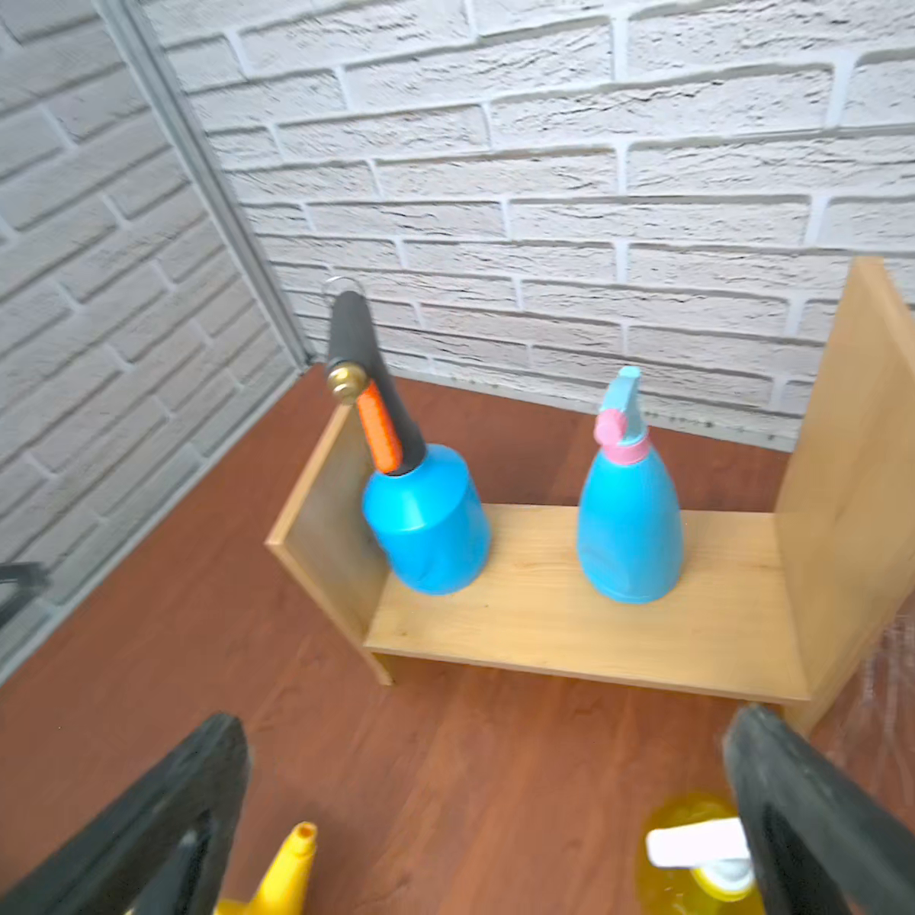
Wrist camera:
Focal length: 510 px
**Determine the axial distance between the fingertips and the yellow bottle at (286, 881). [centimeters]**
Approx. 11.9 cm.

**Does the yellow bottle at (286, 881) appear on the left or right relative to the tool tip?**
That's left.

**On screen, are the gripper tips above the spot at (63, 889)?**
Yes.

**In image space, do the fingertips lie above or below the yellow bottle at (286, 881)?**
In the image, the fingertips are above the yellow bottle at (286, 881).

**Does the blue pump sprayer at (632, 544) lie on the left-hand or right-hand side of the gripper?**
That's right.

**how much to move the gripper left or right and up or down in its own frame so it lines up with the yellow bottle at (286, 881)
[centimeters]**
Shift 13.6 cm left and 29.8 cm down.

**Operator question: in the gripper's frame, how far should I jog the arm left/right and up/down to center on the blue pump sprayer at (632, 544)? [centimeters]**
It's 10.2 cm right and 14.3 cm down.

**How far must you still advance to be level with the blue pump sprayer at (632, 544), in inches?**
The blue pump sprayer at (632, 544): 10.0 in.

